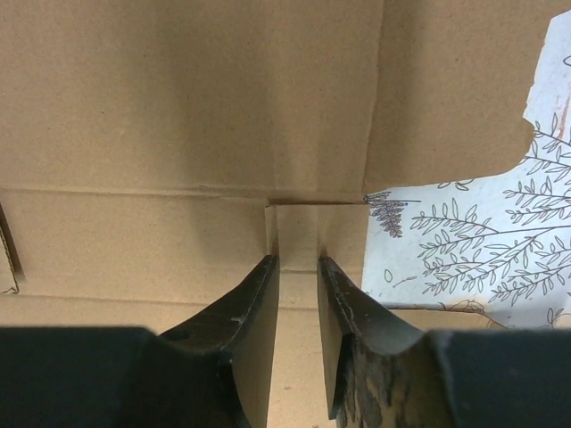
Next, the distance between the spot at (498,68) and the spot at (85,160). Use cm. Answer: 14.2
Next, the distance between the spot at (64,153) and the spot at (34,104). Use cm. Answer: 1.8
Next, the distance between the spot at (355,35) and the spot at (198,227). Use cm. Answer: 8.7
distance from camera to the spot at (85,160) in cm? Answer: 14.0
